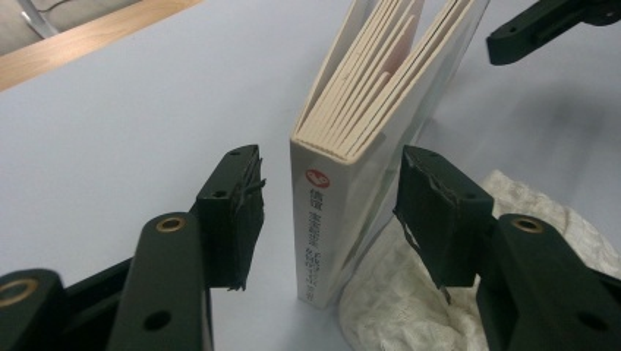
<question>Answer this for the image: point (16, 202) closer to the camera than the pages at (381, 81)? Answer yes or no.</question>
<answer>no</answer>
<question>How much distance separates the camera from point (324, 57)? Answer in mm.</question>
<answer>Roughly 306 millimetres from the viewpoint.</answer>
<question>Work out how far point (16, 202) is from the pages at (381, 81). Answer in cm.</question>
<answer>Just about 24.5 centimetres.</answer>
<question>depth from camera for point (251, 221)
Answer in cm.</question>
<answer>Around 9.0 centimetres.</answer>
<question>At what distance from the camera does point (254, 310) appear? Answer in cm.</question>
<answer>Approximately 16.8 centimetres.</answer>
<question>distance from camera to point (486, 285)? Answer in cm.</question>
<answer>7.4 centimetres or so.</answer>
